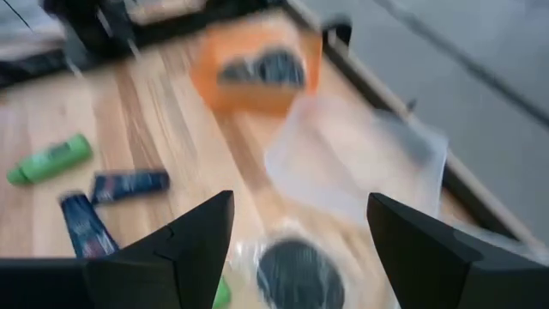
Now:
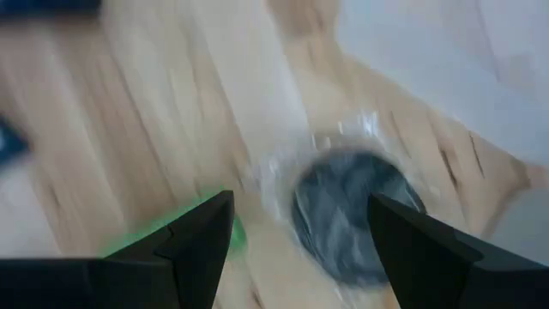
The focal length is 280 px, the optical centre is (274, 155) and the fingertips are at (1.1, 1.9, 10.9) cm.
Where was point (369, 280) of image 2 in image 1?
out of view
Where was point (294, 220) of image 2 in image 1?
[258, 283]
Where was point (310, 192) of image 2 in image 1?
[267, 264]
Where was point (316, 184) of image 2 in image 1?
[270, 259]
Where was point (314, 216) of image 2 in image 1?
[269, 278]
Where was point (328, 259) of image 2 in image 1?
[280, 306]
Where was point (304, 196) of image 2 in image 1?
[263, 267]
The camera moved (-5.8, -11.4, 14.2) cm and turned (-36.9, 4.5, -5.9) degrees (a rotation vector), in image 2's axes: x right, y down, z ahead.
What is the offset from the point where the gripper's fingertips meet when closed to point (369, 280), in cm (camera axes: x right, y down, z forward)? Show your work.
Match in image 1: out of view, so can't triangulate
Depth ≈ 18.4 cm
Right of the camera = (x - centre x) · depth / focal length = (369 - 274) · 18.4 / 280 = 6.2 cm
Down from the camera = (y - centre y) · depth / focal length = (280 - 155) · 18.4 / 280 = 8.2 cm
From the fingertips = (right, down, depth) - fingertips = (6.2, 8.2, 18.4) - (1.1, 1.9, 10.9) = (5.1, 6.3, 7.5) cm
Would closing now pinch that exact spot? no
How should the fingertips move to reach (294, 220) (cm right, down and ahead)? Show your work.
Match in image 1: (258, 283)
Lens distortion: small
With the camera's turn undone = (258, 283) rotated by (36.9, -4.5, 5.9) degrees = (234, 91)
Disparity in y = 91 - 220 = -129 px
Pixels from centre = 91 - 155 = -64 px
Depth = (focal length · move down - pixels from centre · move ahead) / disparity = (280 · (-11.4) - (-64) · 14.2) / (-129) = (-3192 - (-908.8)) / (-129) = -2283.2 / (-129) = 17.7 cm
Right of the camera = (x - centre x) · depth / focal length = (294 - 274) · 17.7 / 280 = 1.3 cm
Down from the camera = (y - centre y) · depth / focal length = (220 - 155) · 17.7 / 280 = 4.1 cm
From the fingertips = (right, down, depth) - fingertips = (1.3, 4.1, 17.7) - (1.1, 1.9, 10.9) = (0.2, 2.2, 6.8) cm
Would closing now pinch that exact spot? no
